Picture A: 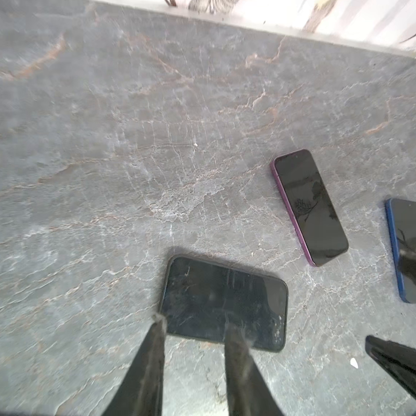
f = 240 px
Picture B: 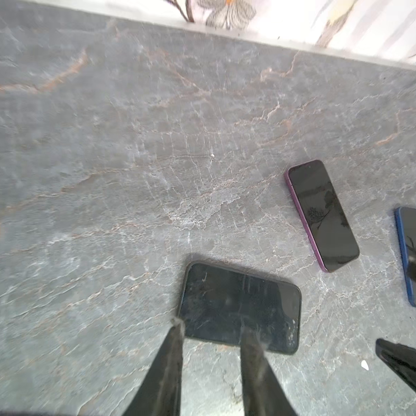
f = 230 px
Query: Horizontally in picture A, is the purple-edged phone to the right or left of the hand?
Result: right
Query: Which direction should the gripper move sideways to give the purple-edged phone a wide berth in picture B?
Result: left
